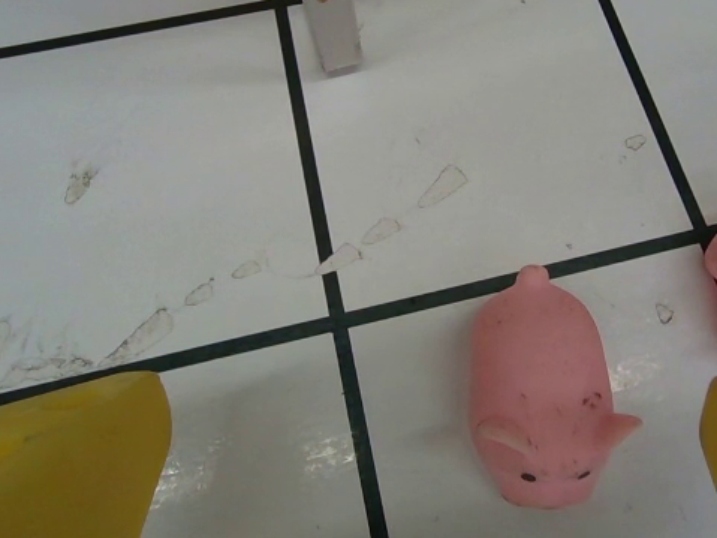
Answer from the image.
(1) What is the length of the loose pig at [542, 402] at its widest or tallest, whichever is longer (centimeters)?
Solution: ~4.5 cm.
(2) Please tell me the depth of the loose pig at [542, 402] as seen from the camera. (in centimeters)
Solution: ~11.9 cm.
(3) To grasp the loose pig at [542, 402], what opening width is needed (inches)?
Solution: ~1.3 in.
